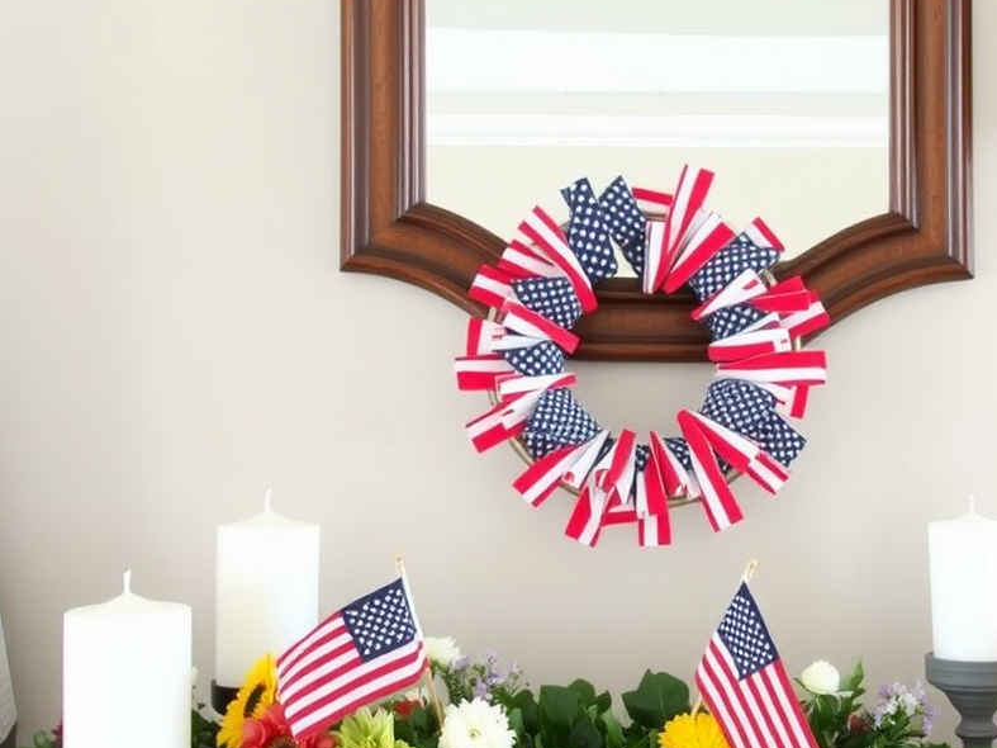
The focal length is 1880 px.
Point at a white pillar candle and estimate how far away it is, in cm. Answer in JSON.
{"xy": [127, 713], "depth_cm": 128.8}
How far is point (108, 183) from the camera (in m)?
1.535
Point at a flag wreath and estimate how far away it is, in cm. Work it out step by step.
Location: (726, 313)
Opposite edges: (480, 268), (801, 449)
Span in pixels = √((801 - 480)² + (449 - 268)²) = 369 px
True span ≈ 29.0 cm
Distance = focal length × true span / span in pixels = 1880 × 29.0 / 369 = 147.8 cm
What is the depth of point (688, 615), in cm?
154.9
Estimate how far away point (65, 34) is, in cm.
153.8
